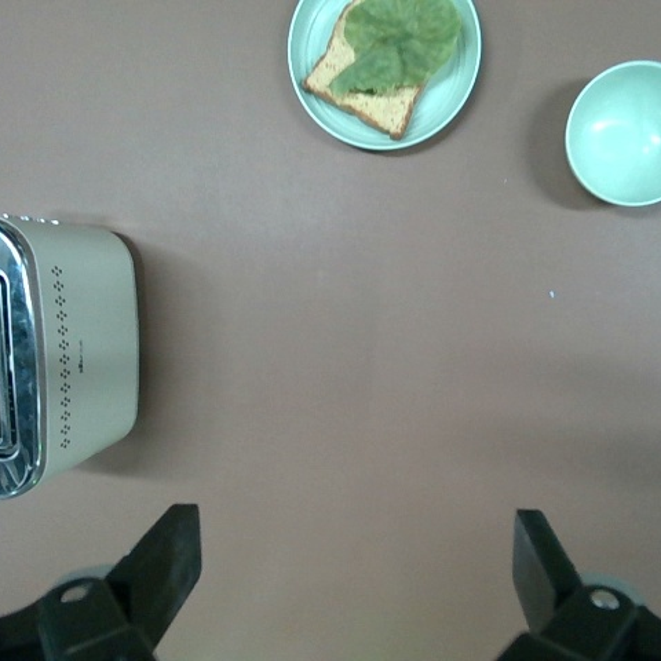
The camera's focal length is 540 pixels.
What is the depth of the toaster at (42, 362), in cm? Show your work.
True size ≈ 23.7 cm
Edge pixels: (42, 219), (42, 479)
Size in pixels = 479 - 219 = 260 px
Distance = focal length · true size / size in pixels = 540 · 23.7 / 260 = 49.2 cm
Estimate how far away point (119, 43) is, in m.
0.582
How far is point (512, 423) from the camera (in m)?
0.609
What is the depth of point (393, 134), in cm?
55.5
